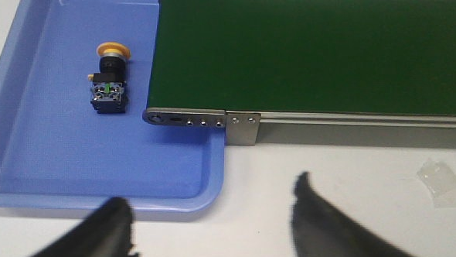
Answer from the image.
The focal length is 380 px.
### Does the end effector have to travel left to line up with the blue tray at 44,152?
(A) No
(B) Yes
B

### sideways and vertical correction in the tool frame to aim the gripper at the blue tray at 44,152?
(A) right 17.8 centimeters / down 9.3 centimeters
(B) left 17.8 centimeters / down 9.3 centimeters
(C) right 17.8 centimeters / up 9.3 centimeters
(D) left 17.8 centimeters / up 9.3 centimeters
B

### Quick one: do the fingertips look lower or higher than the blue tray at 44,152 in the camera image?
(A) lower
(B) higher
A

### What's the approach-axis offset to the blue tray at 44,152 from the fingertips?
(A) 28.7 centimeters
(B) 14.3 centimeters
A

